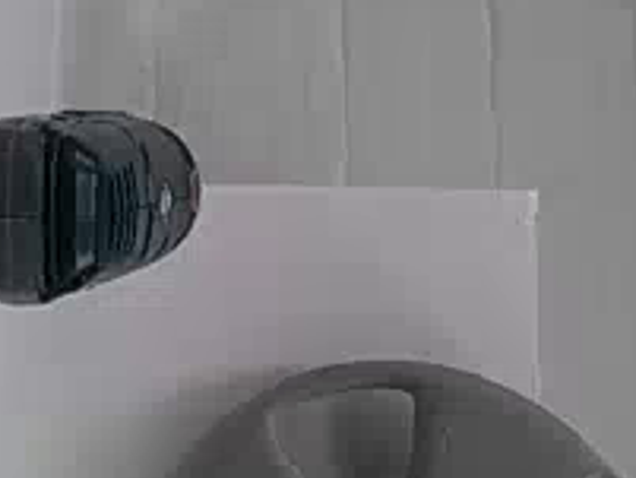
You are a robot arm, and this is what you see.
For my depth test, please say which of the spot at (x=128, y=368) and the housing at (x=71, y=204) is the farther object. The spot at (x=128, y=368).
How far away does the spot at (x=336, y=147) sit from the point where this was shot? About 105.2 cm.
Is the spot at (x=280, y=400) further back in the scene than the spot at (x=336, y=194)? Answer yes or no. No.
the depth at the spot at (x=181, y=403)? About 40.7 cm.
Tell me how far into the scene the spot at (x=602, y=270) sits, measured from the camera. About 114.5 cm.
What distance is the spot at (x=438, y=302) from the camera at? About 44.7 cm.
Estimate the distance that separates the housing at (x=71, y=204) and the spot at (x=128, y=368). About 28.5 cm.
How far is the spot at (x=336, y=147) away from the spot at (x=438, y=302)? About 63.2 cm.
